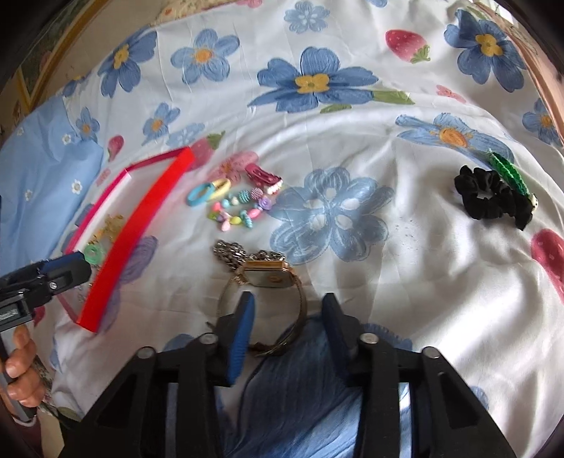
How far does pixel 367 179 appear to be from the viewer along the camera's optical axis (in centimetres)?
18.5

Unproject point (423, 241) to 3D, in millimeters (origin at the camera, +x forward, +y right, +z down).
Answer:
(132, 97, 0)

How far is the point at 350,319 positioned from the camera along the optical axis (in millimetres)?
90

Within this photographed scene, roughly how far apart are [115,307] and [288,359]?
194mm

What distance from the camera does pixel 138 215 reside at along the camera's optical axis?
213mm

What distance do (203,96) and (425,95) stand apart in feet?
1.694

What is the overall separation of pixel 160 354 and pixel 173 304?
0.094m

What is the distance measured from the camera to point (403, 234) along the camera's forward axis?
14.0cm

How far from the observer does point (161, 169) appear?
1.054 feet

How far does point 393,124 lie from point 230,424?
353 mm

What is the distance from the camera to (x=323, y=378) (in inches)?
3.65

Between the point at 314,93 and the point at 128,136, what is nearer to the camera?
the point at 314,93

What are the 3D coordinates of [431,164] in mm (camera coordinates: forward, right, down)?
(169, 143, -76)

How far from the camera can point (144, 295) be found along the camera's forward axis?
168mm

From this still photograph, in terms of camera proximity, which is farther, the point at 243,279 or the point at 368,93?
the point at 368,93

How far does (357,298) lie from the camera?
12.0cm

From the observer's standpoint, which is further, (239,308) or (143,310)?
(143,310)

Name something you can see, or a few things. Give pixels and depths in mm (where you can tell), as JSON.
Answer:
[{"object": "black scrunchie", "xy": [488, 197]}, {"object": "gold watch", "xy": [267, 277], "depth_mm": 140}, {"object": "blue pillow", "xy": [42, 177]}, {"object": "silver chain", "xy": [228, 251]}, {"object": "coloured bead bracelet", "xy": [239, 211]}, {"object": "red clip", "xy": [263, 173], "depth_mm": 226}]
